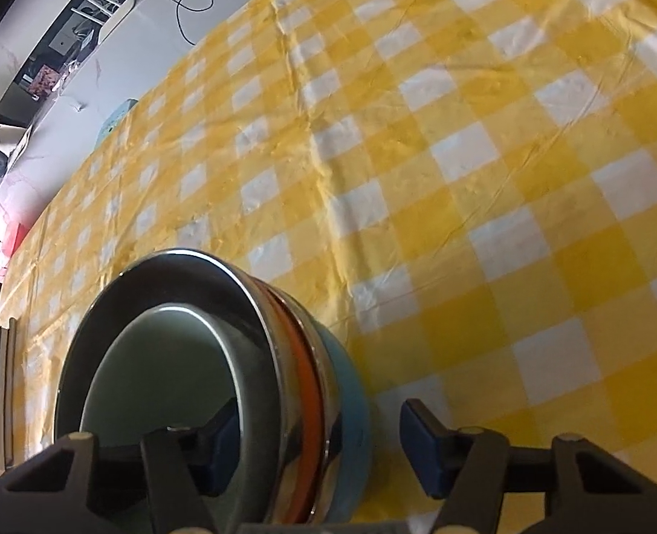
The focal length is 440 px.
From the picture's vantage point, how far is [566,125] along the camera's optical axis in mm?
187

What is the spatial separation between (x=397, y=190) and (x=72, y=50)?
183.4 centimetres

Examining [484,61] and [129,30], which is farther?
[129,30]

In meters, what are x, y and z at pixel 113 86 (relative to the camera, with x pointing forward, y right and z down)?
(1.417, -0.770, -0.667)

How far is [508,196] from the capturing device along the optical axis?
0.19 m

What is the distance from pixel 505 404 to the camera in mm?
162

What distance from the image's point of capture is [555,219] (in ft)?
0.58

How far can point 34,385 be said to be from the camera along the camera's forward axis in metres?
0.42

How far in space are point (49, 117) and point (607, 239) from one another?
5.987ft

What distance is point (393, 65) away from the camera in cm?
26.6

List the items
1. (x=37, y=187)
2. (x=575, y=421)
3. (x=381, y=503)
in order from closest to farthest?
(x=575, y=421)
(x=381, y=503)
(x=37, y=187)

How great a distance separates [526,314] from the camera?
0.17 meters

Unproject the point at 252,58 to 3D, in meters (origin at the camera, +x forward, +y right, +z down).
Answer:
(0.371, -0.067, -0.187)

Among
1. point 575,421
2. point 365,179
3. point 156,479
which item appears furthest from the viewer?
point 365,179

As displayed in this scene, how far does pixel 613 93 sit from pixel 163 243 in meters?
0.32

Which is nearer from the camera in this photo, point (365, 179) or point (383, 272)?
point (383, 272)

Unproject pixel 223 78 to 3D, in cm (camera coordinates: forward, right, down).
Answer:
(38.7, -9.6, -17.5)

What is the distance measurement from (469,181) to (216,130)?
0.23 metres

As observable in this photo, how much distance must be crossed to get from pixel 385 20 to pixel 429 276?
0.655 feet

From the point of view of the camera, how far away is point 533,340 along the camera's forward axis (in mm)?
165

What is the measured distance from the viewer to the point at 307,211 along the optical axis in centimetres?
26.1

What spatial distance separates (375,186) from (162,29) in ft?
4.68

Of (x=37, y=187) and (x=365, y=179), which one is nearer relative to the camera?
(x=365, y=179)
